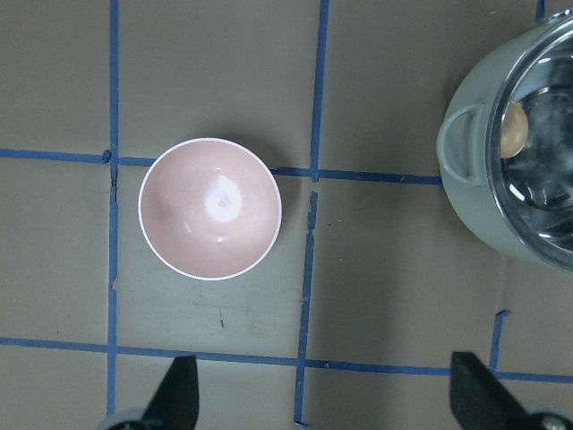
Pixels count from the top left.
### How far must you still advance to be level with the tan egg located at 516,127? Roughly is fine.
~26 centimeters.

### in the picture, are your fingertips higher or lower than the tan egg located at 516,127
Lower.

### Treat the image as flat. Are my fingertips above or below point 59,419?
Above.

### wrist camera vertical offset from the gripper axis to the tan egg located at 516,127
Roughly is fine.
Up: 12 centimeters.

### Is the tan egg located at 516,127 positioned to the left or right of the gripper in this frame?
Right.

